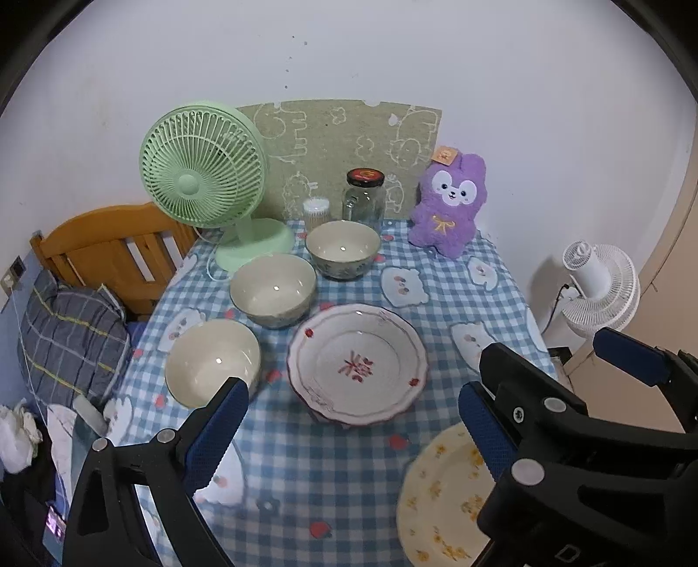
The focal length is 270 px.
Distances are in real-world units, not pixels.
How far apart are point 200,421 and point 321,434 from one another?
0.816 ft

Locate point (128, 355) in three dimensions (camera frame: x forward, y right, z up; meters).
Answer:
(0.647, -0.738, -0.166)

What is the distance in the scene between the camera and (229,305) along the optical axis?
42.4 cm

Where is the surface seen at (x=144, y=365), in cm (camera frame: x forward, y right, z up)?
(32.8, -33.5, -9.8)

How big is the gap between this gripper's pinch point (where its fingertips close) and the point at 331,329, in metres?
0.251

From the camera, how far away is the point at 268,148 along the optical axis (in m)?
0.469

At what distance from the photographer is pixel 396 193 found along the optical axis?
557 millimetres

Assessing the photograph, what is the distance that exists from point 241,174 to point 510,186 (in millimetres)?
580

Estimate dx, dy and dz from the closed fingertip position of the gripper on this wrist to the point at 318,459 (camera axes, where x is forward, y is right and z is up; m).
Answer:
(0.142, -0.039, -0.144)

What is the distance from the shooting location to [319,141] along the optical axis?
46.5cm

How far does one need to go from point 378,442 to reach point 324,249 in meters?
0.325

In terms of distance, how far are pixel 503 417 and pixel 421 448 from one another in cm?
25.0

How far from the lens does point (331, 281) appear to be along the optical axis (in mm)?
469

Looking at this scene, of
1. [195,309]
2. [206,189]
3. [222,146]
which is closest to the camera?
[222,146]

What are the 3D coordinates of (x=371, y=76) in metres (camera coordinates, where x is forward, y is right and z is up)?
(0.361, 0.036, 0.421)

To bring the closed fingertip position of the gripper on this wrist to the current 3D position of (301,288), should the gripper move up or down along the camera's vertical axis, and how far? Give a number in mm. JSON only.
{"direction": "up", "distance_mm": 59}

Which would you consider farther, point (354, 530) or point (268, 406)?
point (268, 406)

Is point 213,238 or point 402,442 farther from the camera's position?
point 213,238

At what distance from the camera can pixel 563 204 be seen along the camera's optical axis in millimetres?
531

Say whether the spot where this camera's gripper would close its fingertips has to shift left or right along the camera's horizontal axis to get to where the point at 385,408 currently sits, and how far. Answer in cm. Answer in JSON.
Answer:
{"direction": "right", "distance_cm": 3.9}

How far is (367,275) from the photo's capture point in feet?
1.577

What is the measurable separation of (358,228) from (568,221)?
63.9 centimetres

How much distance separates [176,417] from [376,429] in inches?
10.68

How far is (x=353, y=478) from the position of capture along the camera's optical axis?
259mm

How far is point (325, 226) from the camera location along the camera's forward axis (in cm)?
46.8

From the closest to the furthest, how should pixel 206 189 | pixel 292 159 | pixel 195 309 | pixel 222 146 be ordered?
pixel 222 146 → pixel 206 189 → pixel 195 309 → pixel 292 159

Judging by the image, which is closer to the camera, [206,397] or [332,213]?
[206,397]
